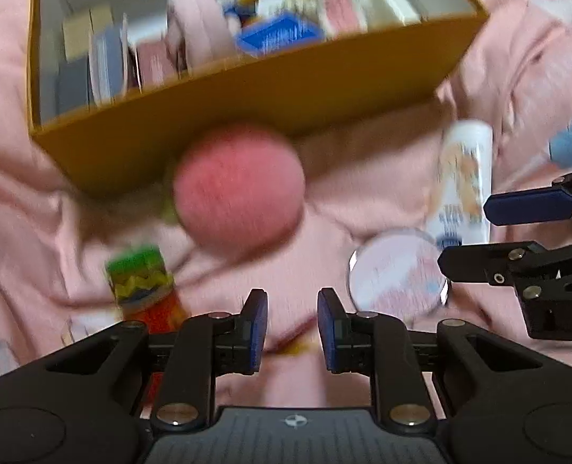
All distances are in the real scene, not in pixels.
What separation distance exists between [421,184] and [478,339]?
19.9cm

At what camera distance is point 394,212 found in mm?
267

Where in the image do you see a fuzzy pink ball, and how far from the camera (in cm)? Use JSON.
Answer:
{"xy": [240, 190], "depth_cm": 21.2}

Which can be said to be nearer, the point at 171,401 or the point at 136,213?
the point at 171,401

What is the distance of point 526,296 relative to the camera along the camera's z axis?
12.6 cm

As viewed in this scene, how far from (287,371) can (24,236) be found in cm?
18.0

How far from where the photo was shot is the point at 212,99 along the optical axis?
0.198 meters

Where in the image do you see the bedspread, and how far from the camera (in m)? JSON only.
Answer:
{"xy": [558, 63], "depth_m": 0.206}

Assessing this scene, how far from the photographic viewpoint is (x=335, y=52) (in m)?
0.196

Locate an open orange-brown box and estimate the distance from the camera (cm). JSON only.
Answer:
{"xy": [240, 100], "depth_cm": 20.8}

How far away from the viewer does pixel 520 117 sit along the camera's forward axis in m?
0.228

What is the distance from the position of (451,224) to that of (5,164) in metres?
0.287

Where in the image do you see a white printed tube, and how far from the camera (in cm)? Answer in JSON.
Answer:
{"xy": [463, 180], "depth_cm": 24.4}

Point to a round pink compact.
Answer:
(394, 275)

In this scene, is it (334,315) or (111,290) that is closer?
(334,315)

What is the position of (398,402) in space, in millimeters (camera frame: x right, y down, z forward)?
(20, 31, 64)

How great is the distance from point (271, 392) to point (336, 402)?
4.2cm

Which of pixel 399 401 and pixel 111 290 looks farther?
pixel 111 290

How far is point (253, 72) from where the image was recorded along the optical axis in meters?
0.189

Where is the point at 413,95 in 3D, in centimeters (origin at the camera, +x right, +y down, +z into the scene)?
(9.6, -10.1, 26.9)

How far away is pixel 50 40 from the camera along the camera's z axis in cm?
21.5

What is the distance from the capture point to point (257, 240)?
227 millimetres

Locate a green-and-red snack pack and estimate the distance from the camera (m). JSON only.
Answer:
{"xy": [139, 280], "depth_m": 0.211}
